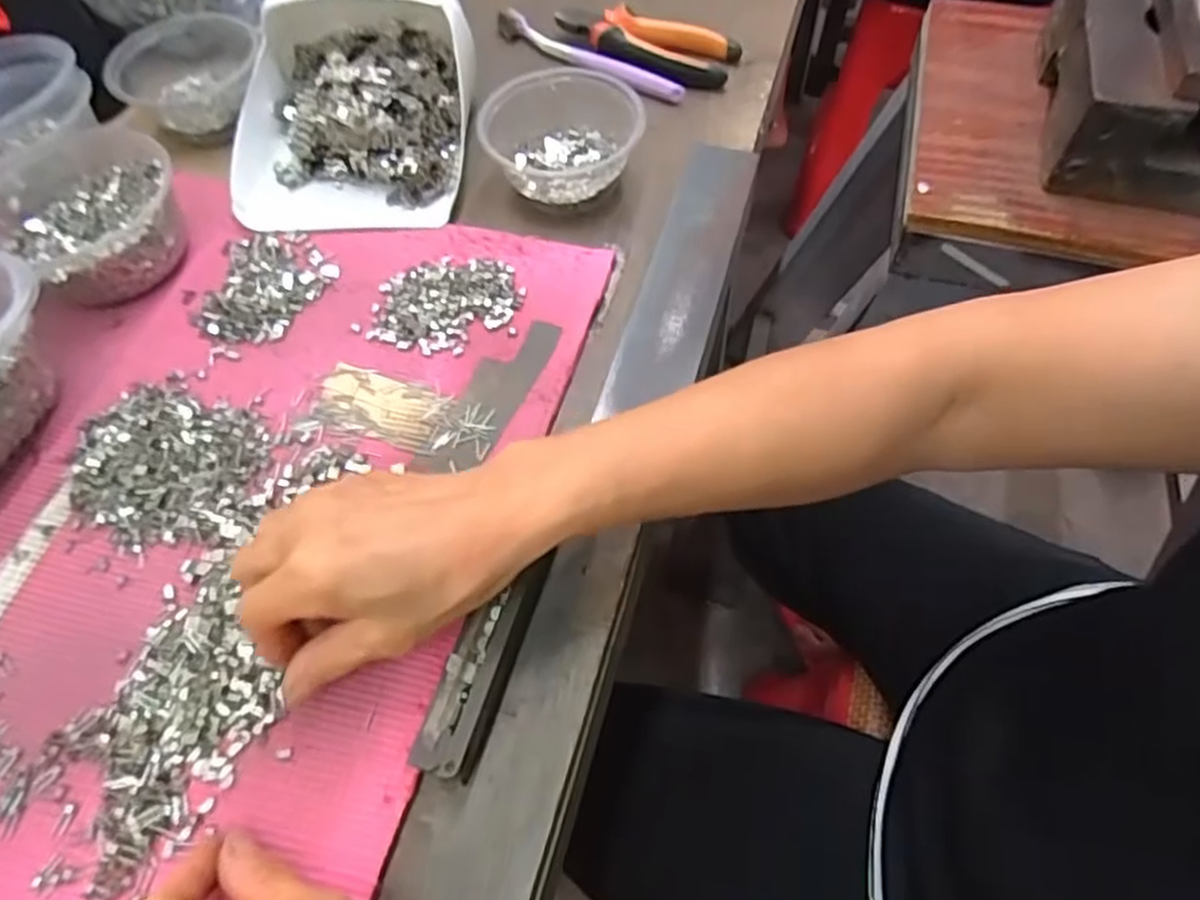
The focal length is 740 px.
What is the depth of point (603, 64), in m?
0.581
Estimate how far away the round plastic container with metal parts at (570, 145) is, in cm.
50.6
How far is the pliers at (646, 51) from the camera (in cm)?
58.7
